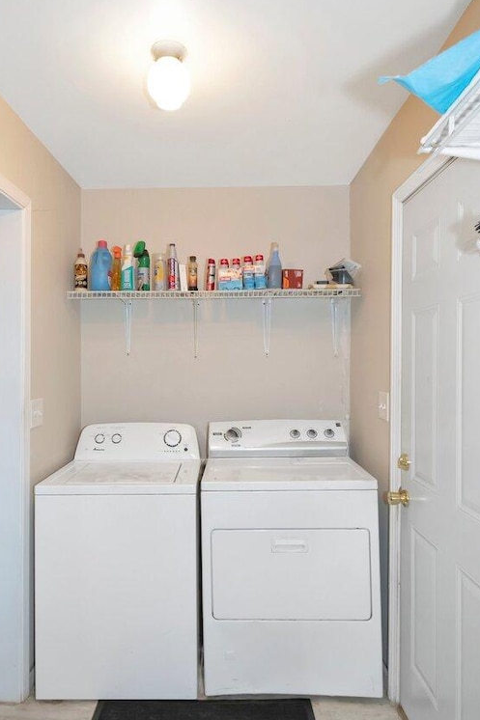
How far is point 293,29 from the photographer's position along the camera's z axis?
1.53m

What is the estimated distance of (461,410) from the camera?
1.52m

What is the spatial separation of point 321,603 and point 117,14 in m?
2.17

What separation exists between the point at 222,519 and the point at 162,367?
103 centimetres

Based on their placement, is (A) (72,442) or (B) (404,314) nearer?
(B) (404,314)

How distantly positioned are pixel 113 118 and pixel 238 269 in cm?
94

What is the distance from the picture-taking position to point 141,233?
2772 millimetres

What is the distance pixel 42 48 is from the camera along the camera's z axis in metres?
1.58

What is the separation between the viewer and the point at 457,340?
155cm

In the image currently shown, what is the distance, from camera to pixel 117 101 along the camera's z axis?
1896 mm

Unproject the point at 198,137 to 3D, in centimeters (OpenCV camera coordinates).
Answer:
(-19, -98, 221)

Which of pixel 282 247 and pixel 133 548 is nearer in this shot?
pixel 133 548

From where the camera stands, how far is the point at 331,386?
2.80 meters

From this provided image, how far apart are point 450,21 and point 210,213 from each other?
1497 mm

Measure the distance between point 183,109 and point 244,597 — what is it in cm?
197

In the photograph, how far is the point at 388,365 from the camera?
7.01 feet

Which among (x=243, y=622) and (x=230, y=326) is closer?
(x=243, y=622)

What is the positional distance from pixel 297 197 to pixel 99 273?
1162 mm

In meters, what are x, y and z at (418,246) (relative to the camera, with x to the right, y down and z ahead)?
(0.65, -0.42, 1.87)

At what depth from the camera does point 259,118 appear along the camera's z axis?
206cm

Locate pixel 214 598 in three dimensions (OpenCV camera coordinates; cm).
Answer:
(-10, 98, 203)
